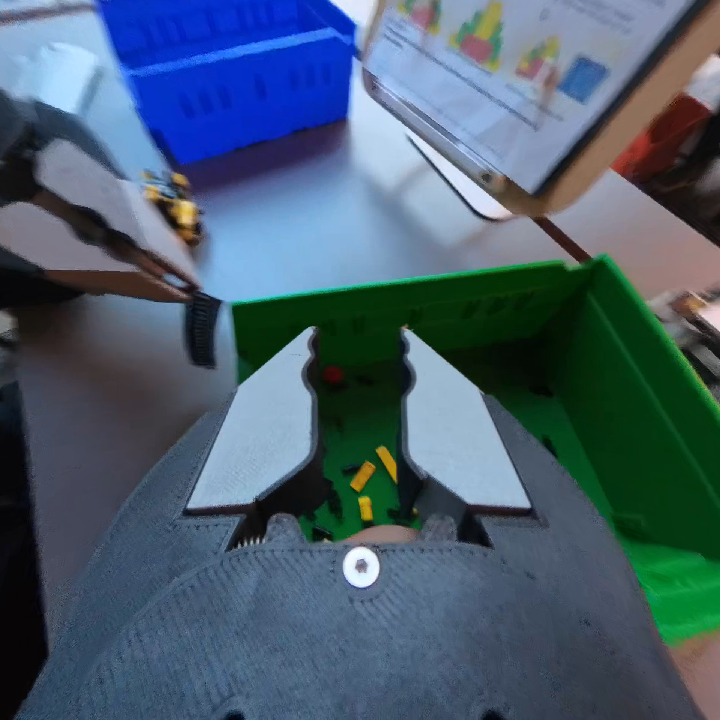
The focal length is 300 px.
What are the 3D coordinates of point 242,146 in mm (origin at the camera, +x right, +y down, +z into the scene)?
(-169, -307, 434)

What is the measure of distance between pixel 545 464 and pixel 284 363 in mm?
83

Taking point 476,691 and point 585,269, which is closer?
point 476,691

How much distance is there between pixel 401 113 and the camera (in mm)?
354

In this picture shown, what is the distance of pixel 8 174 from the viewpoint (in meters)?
0.15

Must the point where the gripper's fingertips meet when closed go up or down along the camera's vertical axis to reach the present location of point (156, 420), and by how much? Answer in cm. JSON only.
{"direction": "down", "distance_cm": 6.8}

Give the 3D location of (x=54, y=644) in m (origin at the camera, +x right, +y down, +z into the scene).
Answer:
(-0.206, 0.191, 0.203)

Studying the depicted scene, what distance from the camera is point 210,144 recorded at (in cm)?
40.8

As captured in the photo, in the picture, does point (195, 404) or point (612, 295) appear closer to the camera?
point (612, 295)

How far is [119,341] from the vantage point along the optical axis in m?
0.30

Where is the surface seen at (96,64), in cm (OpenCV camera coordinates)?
(-43.1, -48.2, 49.3)

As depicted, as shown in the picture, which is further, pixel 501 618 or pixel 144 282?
pixel 144 282

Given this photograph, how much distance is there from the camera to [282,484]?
0.219ft

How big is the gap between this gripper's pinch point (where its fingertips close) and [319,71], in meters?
0.44

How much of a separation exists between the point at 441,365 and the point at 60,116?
0.765 ft

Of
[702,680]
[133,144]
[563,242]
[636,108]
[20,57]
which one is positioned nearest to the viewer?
[702,680]

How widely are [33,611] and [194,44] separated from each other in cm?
74.9

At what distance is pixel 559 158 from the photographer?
276 millimetres

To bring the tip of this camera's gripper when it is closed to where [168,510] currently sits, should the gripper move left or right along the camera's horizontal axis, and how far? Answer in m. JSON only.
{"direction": "left", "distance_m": 0.039}

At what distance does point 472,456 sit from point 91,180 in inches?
8.42

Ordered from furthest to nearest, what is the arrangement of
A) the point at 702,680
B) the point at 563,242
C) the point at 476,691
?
the point at 563,242, the point at 702,680, the point at 476,691

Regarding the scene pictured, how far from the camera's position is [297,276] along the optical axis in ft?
1.12

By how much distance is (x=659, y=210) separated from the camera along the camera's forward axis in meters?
0.40

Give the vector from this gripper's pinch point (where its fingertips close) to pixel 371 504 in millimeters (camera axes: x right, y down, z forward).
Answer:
(10, 130, 89)

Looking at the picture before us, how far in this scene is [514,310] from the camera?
0.26 m

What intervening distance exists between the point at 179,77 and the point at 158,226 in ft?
1.04

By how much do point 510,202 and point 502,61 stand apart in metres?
0.13
